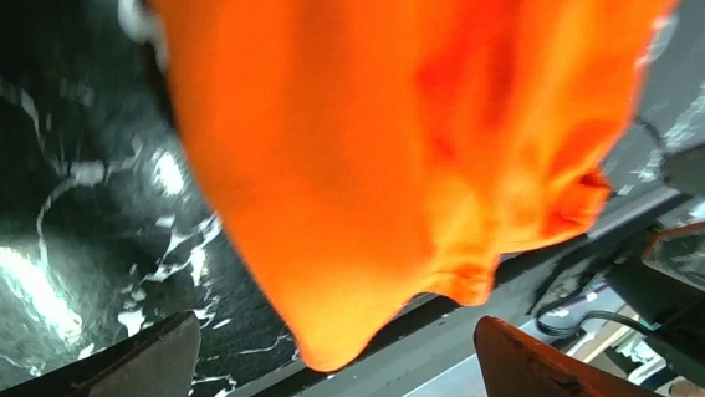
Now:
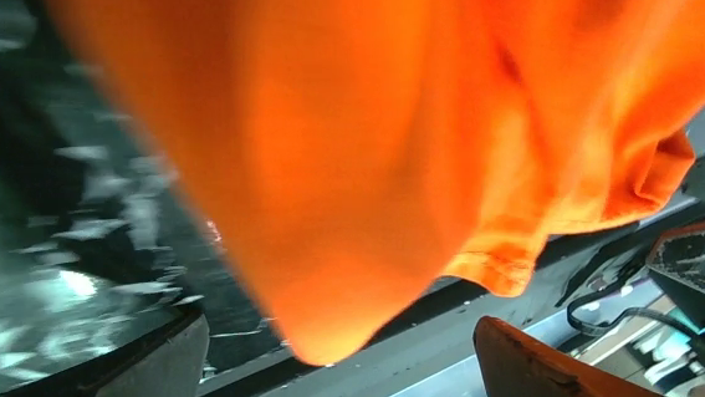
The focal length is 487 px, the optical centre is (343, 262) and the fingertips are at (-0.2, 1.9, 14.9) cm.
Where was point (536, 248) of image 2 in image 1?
[489, 265]
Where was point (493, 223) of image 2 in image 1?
[453, 248]
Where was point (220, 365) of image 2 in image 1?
[241, 378]
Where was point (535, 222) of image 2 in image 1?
[486, 245]
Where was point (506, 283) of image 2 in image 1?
[470, 294]
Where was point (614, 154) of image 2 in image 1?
[543, 188]
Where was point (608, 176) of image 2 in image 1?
[541, 204]
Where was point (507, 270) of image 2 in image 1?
[470, 284]
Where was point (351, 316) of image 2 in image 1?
[346, 323]
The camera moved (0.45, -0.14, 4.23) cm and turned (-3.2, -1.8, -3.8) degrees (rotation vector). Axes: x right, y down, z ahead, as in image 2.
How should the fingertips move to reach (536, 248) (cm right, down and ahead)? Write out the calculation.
Same point in image 1: (489, 265)
Lens distortion: small
Without the rotation = (489, 265) rotated by (3.2, 1.8, 3.8) degrees = (506, 248)
Disparity in x = 506 - 536 = -30 px
Pixels from centre = 506 - 343 = 163 px
Depth = (focal length * move right - pixels from centre * move ahead) / disparity = (487 * 0.45 - 163 * 4.23) / (-30) = (219.15 - 689.49) / (-30) = -470.34 / (-30) = 15.7 cm
Right of the camera = (x - centre x) * depth / focal length = (536 - 343) * 15.7 / 487 = 6.2 cm
Down from the camera = (y - centre y) * depth / focal length = (248 - 262) * 15.7 / 487 = -0.5 cm
Offset = (right, down, depth) - fingertips = (6.2, -0.5, 15.7) - (-0.2, 1.9, 14.9) = (6.4, -2.4, 0.8) cm
Between the fingers? no
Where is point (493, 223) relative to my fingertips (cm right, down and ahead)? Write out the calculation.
Same point in image 1: (453, 248)
Lens distortion: small
Without the rotation = (453, 248) rotated by (3.2, 1.8, 3.8) degrees = (471, 228)
Disparity in x = 471 - 493 = -22 px
Pixels from centre = 471 - 343 = 128 px
Depth = (focal length * move right - pixels from centre * move ahead) / disparity = (487 * 0.45 - 128 * 4.23) / (-22) = (219.15 - 541.44) / (-22) = -322.29 / (-22) = 14.6 cm
Right of the camera = (x - centre x) * depth / focal length = (493 - 343) * 14.6 / 487 = 4.5 cm
Down from the camera = (y - centre y) * depth / focal length = (223 - 262) * 14.6 / 487 = -1.2 cm
Offset = (right, down, depth) - fingertips = (4.5, -1.2, 14.6) - (-0.2, 1.9, 14.9) = (4.7, -3.1, -0.3) cm
Between the fingers? no
